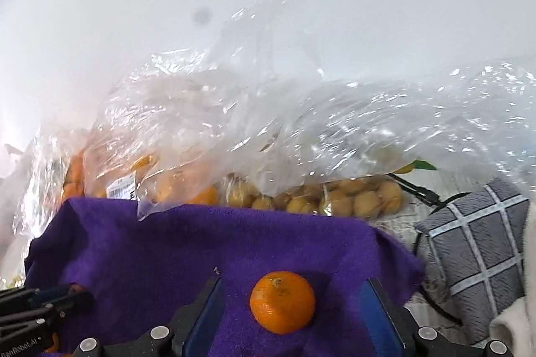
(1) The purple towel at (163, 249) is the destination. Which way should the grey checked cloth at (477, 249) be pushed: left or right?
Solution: left
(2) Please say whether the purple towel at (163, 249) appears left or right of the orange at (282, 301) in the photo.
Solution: left
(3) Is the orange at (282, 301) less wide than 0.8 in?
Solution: no
